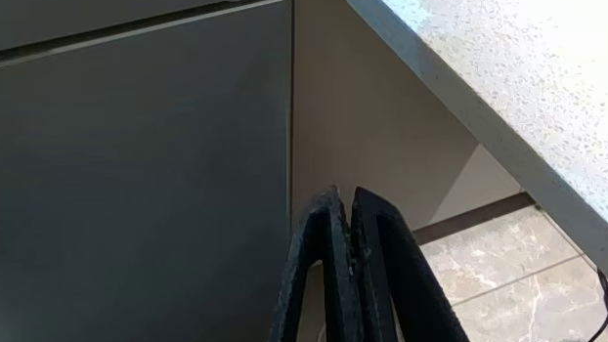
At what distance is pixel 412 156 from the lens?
1217 millimetres

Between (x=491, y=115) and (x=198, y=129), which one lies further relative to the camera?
(x=198, y=129)

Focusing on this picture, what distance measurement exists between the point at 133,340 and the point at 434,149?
2.162 feet

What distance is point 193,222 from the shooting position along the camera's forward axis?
95.3cm

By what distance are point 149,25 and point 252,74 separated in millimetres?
154

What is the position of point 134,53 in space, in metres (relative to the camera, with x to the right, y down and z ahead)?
(-0.193, -0.133, 0.732)

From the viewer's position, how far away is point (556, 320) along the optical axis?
1334 mm

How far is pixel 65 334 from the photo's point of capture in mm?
989

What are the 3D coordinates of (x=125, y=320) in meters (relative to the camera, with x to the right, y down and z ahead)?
(-0.297, 0.247, 1.034)

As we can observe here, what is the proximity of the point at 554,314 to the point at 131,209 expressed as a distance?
94.2cm

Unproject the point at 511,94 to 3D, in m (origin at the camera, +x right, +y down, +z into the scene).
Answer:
(0.181, -0.066, 0.564)

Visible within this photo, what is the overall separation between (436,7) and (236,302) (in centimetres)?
67.5

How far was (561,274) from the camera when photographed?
1.42 m

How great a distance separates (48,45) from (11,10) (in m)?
0.06

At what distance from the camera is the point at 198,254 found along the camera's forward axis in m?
1.01

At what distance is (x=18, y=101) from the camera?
2.315ft

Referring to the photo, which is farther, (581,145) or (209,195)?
(209,195)

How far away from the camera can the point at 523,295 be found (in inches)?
54.34

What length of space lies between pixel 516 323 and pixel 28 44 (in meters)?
1.09

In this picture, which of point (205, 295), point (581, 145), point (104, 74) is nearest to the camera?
point (581, 145)

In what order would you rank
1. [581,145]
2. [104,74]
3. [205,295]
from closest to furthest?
[581,145]
[104,74]
[205,295]

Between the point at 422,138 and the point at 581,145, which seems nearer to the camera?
the point at 581,145

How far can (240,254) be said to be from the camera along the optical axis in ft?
3.46
